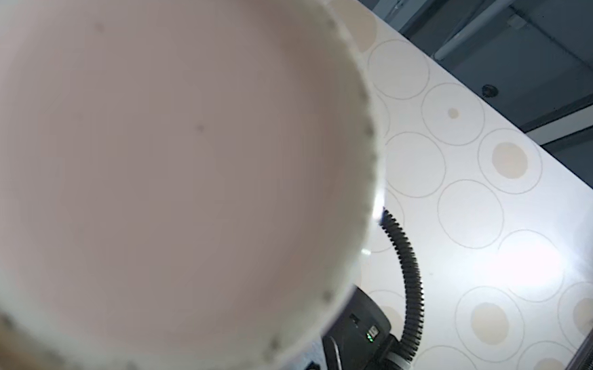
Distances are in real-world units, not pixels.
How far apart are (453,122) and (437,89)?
5.9cm

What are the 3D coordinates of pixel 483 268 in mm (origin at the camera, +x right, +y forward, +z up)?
(272, 825, -121)

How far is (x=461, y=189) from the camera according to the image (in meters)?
0.84

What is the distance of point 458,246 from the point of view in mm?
822

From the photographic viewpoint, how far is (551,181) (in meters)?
0.89

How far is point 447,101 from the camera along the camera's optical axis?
86.8cm

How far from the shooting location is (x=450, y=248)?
818 mm

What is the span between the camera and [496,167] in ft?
2.84

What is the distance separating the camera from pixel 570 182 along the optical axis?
89.4 cm

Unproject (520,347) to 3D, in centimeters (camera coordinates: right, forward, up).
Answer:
(31.6, 81.5, -22.8)

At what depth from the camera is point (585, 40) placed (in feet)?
10.14

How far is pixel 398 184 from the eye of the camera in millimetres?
817

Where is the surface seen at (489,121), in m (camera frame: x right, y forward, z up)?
(0.300, 0.880, 0.100)

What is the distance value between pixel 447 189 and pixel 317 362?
0.69 meters
